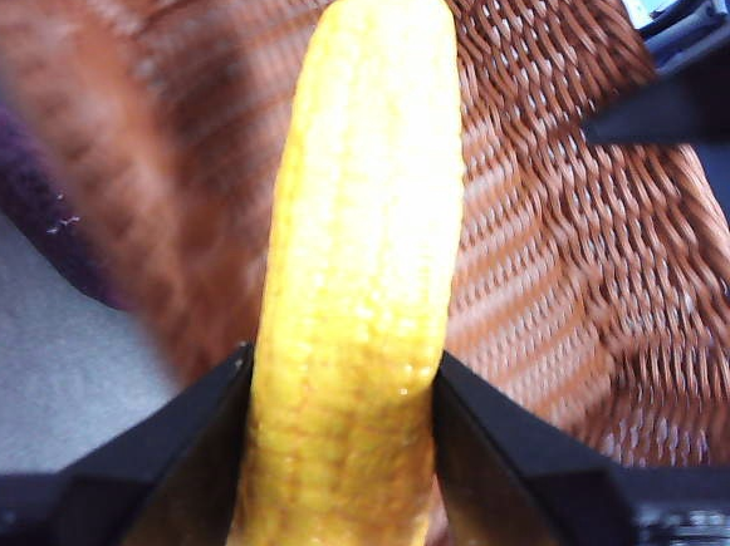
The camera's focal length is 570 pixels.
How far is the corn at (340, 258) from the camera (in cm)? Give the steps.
Real span ≈ 3.8 cm
Edge pixels: (271, 249), (451, 273)
Span in the image = √((451 - 271)² + (273 - 249)²) = 182 px
Depth = focal length · real span / span in the image = 570 · 3.8 / 182 = 11.9 cm
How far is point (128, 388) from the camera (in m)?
0.287
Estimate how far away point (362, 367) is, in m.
0.111
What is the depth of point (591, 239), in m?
0.262
